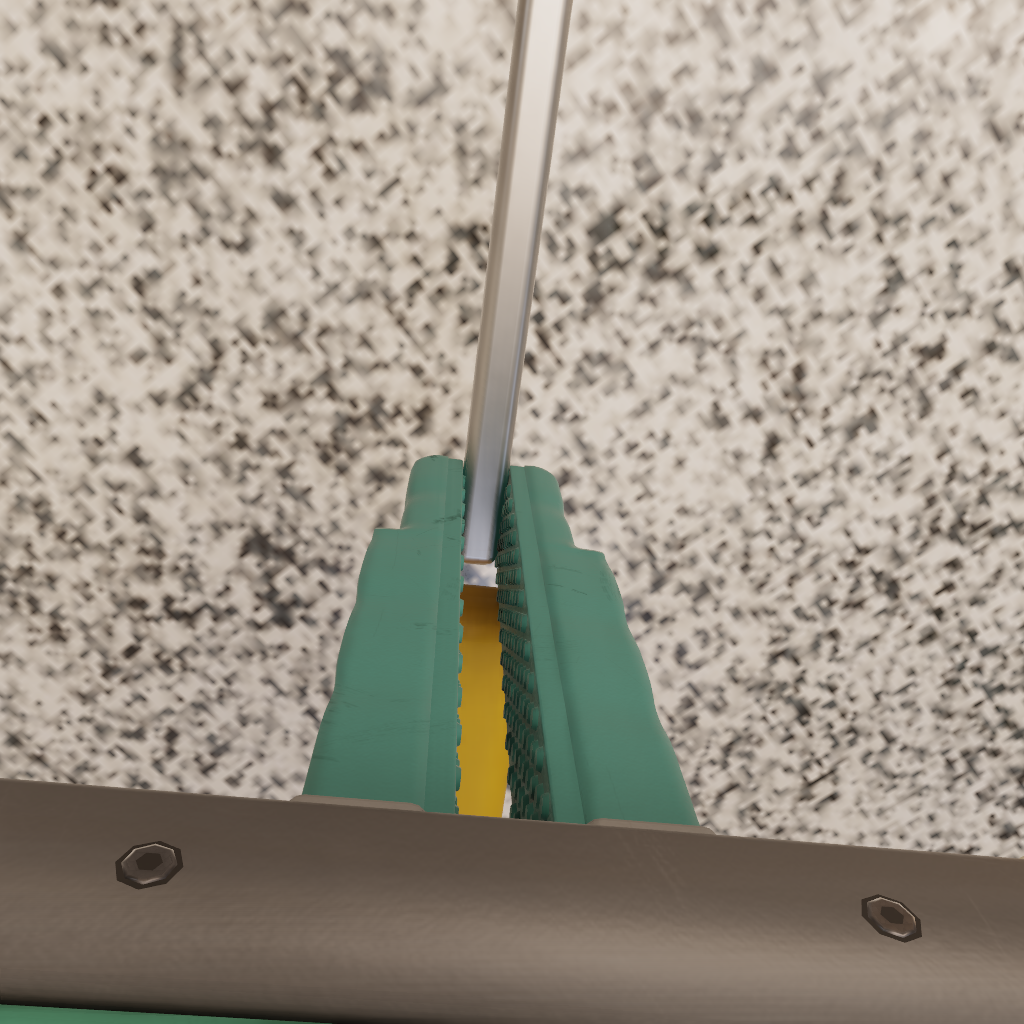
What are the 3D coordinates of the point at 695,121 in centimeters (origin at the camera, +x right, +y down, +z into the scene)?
(5.9, -12.5, 28.9)

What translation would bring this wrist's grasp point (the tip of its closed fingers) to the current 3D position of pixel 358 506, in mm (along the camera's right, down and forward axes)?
(-49, -2, 124)

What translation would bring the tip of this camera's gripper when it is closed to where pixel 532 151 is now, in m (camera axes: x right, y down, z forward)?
(0.011, -0.068, -0.036)

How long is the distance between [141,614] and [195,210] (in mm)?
152

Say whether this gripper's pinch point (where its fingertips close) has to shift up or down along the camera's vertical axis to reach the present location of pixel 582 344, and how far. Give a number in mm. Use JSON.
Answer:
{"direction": "up", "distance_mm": 58}

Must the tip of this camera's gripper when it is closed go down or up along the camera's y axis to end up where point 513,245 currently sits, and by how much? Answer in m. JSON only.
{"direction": "up", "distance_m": 0.052}

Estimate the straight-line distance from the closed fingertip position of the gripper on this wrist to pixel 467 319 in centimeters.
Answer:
12.1

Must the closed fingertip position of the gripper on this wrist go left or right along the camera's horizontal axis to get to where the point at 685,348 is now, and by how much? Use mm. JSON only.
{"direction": "right", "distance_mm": 68}

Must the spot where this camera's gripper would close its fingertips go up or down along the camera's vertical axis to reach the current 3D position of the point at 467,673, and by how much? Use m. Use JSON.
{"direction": "down", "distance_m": 0.036}

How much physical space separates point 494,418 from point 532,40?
2.83 inches

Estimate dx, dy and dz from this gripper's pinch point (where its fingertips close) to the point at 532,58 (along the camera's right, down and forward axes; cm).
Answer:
(1.1, -8.3, -4.2)

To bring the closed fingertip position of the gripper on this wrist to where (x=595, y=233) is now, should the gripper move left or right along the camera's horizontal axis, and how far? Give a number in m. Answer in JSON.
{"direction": "right", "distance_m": 0.035}

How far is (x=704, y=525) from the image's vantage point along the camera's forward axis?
34.1 cm

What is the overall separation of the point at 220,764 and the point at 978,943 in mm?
346

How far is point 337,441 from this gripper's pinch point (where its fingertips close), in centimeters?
13.0

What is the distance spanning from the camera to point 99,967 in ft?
0.194

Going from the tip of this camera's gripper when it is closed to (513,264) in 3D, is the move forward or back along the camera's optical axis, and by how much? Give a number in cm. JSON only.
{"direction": "back", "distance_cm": 2.8}

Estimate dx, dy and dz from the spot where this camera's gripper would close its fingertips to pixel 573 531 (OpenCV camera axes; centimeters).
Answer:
(3.1, 0.8, 13.2)

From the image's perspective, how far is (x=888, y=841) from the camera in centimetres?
40.2

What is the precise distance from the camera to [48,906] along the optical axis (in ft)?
0.207
